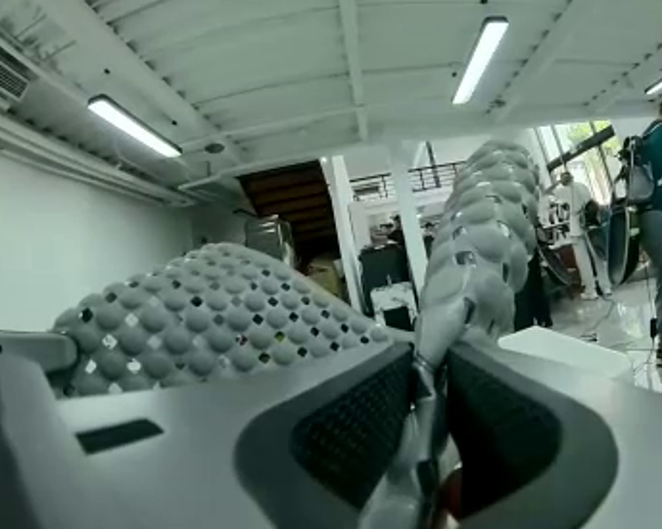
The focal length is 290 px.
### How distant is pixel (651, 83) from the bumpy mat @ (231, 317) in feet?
17.0

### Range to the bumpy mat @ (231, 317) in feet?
1.0

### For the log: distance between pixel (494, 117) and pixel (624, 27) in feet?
6.6

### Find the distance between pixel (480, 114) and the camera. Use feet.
10.6

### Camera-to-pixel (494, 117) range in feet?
10.2

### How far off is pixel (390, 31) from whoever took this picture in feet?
5.8

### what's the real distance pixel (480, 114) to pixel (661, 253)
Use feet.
10.5

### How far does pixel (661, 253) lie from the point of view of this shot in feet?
2.7

